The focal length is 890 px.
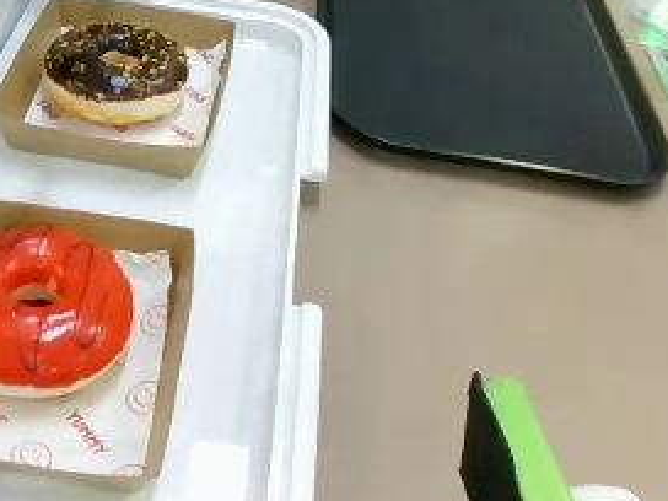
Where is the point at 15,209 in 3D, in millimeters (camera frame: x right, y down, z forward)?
(-163, -19, 438)

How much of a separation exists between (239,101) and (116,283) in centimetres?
20.3

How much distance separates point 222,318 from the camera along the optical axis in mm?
457

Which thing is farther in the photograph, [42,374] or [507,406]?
[42,374]

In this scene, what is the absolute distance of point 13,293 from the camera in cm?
39.6

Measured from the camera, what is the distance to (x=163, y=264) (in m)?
0.456

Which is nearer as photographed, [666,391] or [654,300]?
[666,391]

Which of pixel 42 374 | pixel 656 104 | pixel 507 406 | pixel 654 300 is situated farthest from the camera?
pixel 656 104

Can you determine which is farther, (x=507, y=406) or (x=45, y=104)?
(x=45, y=104)

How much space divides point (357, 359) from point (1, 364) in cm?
18.0

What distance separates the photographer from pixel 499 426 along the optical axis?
13.1cm

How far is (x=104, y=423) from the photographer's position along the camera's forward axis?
39.7 centimetres

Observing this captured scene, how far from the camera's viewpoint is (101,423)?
39.6 cm

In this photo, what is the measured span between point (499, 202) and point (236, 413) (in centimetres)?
23.6

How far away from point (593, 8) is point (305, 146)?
1.253 ft

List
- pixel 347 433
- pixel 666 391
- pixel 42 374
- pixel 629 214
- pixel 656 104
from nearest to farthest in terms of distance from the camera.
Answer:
pixel 42 374 → pixel 347 433 → pixel 666 391 → pixel 629 214 → pixel 656 104

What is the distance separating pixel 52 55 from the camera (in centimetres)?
53.0

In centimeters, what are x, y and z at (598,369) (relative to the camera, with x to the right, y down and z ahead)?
(14.9, 6.8, 48.6)

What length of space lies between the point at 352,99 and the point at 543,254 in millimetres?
171

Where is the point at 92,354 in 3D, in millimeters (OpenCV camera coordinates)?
(-108, 49, 392)

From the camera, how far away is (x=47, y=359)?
38.1 centimetres

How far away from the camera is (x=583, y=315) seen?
1.681 ft

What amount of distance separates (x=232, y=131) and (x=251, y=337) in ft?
0.535
